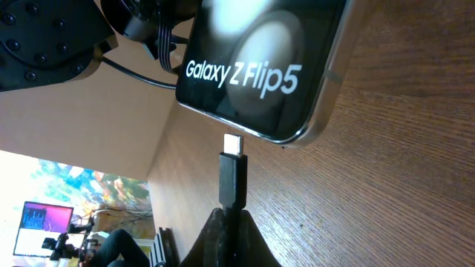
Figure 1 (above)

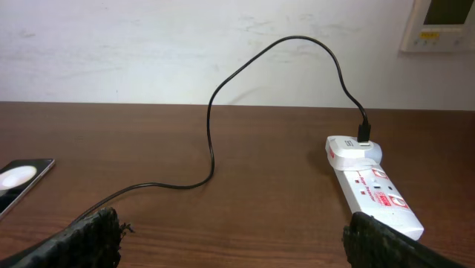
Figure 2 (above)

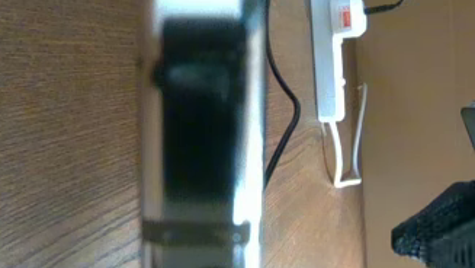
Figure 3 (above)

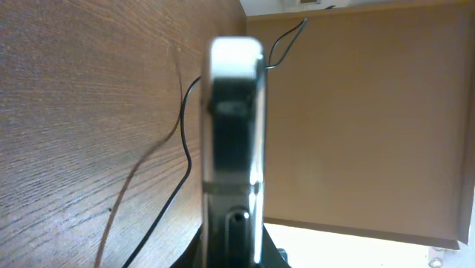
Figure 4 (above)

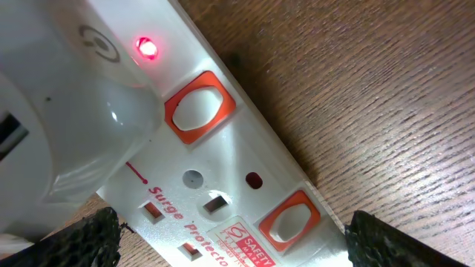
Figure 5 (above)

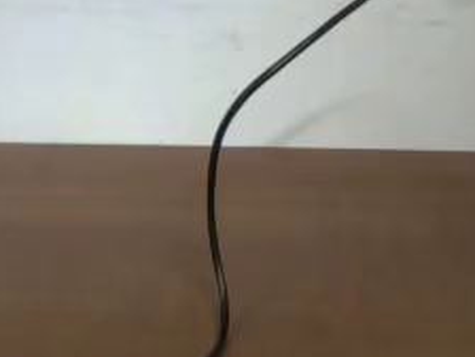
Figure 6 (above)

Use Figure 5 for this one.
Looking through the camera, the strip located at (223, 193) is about 8.6 cm away.
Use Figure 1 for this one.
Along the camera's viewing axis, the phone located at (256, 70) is 6.4 cm out.
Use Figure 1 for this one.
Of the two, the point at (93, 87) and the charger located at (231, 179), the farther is the point at (93, 87).
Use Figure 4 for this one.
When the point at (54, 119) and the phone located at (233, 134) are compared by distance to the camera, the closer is the phone located at (233, 134).
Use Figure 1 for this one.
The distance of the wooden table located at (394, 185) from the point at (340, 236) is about 5.0 cm.
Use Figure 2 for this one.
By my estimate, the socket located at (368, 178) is 33.2 cm from the camera.
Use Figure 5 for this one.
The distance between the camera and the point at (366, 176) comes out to 10.8 cm.
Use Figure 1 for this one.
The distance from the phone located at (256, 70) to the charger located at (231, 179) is 4.0 cm.
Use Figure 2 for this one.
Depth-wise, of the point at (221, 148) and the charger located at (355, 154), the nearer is the charger located at (355, 154).
